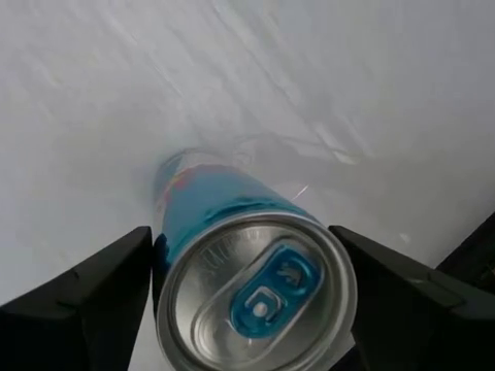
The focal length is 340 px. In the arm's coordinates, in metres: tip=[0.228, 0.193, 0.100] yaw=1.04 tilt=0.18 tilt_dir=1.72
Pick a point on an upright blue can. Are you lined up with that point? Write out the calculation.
Upright blue can: at (250, 278)
Spot straight below the gripper: (244, 241)
Offset right in the image ~ -0.004 m
Offset up in the image ~ 0.001 m
Image right, in the arm's axes = (cos(yaw), sin(yaw)) = (cos(1.04), sin(1.04)) = (0.506, 0.862)
Image up, in the arm's axes = (-sin(yaw), cos(yaw)) = (-0.862, 0.506)
Move = offset right * image right + offset up * image up = -0.004 * (0.506, 0.862) + 0.001 * (-0.862, 0.506) = (-0.003, -0.003) m
New position = tip + move = (0.228, 0.193) + (-0.003, -0.003) = (0.225, 0.190) m
Length of the move = sqrt((-0.003)**2 + (-0.003)**2) = 0.004 m
Lined up (within 0.02 m)? 0.004 < 0.02, so yes
